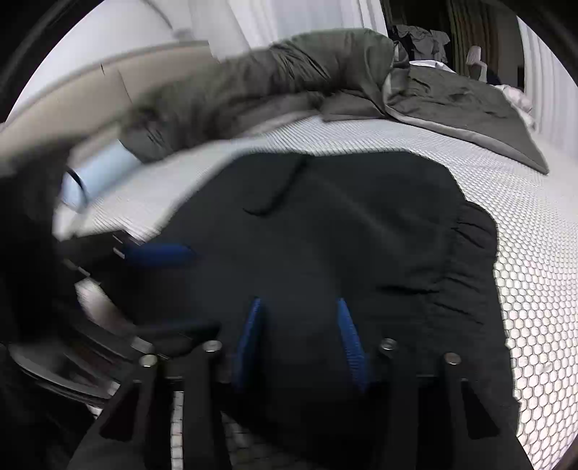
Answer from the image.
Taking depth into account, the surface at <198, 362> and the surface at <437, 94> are 92.7 cm apart.
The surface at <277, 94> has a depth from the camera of 64.9 cm.
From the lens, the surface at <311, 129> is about 55.0 cm away.
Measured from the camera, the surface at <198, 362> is 6.1 cm away.
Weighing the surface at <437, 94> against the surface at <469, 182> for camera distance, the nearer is the surface at <469, 182>.
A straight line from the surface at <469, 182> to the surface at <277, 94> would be 66.7 cm long.
